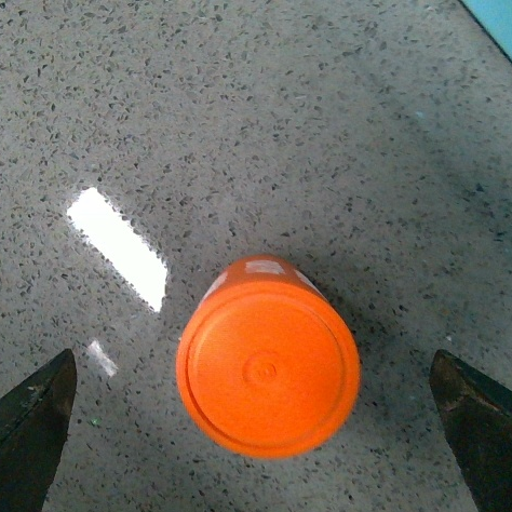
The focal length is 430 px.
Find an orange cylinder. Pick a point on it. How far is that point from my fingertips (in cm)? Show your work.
Where the fingertips would meet: pixel (244, 360), depth ≈ 10.0 cm
Orange cylinder: pixel (268, 367), depth ≈ 10.5 cm
Forward = object depth - fingertip depth = 10.5 - 10.0 = 0.5 cm
Right of the fingertips ≈ 0.6 cm
Down from the fingertips ≈ 0.3 cm
Total distance = sqrt(forward^2 + right^2 + down^2) = sqrt(0.5^2 + 0.6^2 + 0.3^2) = 0.8 cm
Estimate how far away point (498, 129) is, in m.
0.168
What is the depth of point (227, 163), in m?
0.180
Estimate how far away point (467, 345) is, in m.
0.176
